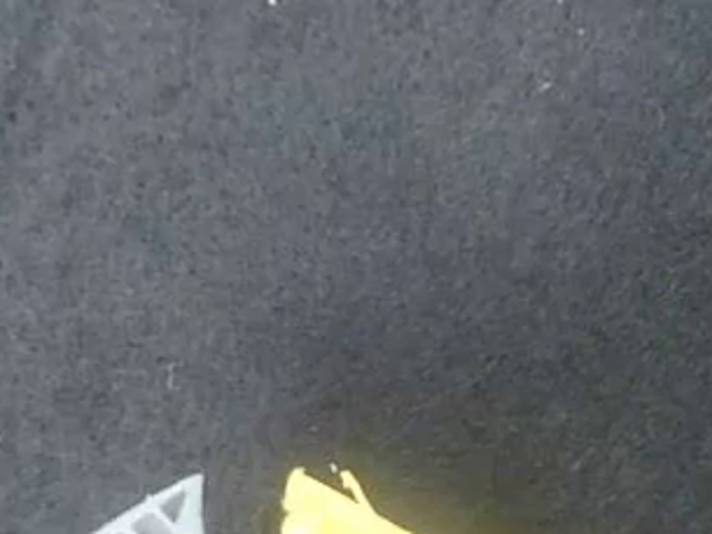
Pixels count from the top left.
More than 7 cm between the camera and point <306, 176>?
yes
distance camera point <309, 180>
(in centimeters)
14.1 cm
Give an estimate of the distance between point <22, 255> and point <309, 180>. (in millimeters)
39 mm
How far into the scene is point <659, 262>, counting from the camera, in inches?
5.8 in
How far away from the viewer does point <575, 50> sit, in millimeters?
143 mm
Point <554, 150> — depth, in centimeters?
14.4 cm
